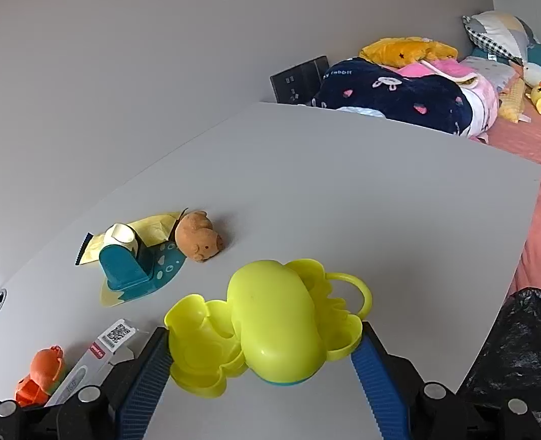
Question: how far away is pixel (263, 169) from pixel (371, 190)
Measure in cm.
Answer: 13.3 centimeters.

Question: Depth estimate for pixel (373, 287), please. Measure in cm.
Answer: 19.9 centimeters.

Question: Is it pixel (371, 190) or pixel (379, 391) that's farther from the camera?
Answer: Pixel (371, 190).

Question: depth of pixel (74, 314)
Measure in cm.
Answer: 25.6 centimeters.

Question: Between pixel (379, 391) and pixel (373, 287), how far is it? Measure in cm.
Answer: 12.5 centimeters.

